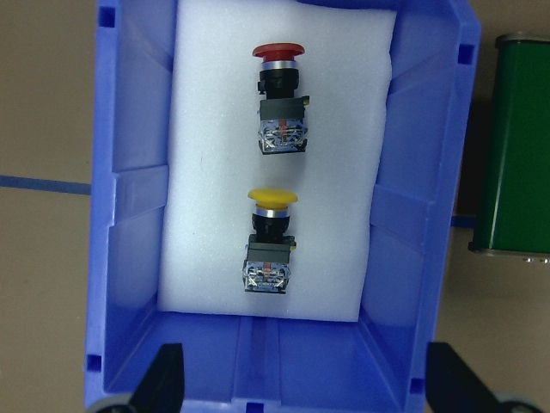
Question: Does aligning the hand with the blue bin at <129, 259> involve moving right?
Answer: No.

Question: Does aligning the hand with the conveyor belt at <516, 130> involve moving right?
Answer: Yes.

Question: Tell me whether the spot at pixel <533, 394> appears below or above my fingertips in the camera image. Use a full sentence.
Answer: In the camera image, the spot at pixel <533, 394> is below the fingertips.

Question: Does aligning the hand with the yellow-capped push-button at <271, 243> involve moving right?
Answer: No.

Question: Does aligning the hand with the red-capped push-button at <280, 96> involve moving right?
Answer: No.

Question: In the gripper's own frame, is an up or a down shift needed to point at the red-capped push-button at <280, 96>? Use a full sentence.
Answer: In gripper coordinates, pointing straight at the red-capped push-button at <280, 96> requires the gripper to move up.

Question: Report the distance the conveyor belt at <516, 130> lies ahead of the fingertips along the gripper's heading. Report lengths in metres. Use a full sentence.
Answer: The fingertips would draw even with the conveyor belt at <516, 130> after a forward move of 0.140 metres.

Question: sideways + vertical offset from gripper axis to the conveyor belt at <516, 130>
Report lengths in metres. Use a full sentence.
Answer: The alignment correction needed for the conveyor belt at <516, 130> in the tool frame is 0.159 metres right and 0.099 metres up.

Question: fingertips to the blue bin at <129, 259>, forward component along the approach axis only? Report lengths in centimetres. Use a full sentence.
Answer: Counting only the direction the gripper points, the blue bin at <129, 259> is ahead of the jaw tips by 10.0 centimetres.

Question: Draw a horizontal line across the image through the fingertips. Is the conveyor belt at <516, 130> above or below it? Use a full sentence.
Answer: In the image, the conveyor belt at <516, 130> is above the fingertips.

